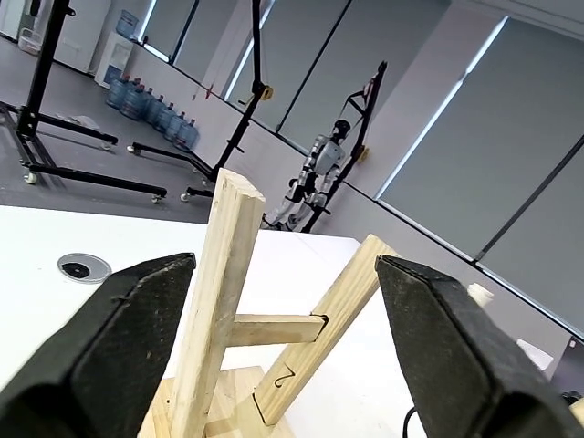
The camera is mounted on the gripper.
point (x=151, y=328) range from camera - 7.2 centimeters
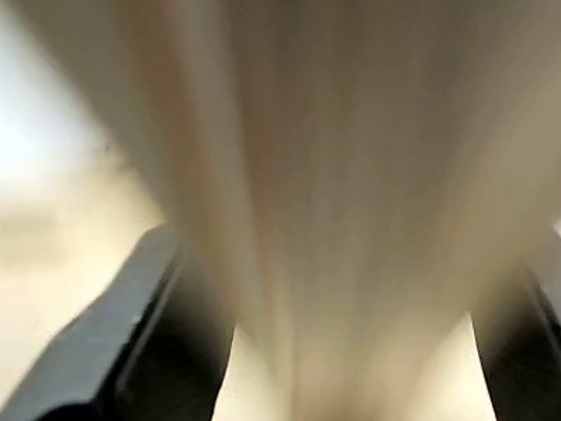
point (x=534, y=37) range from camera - 4.8 centimeters
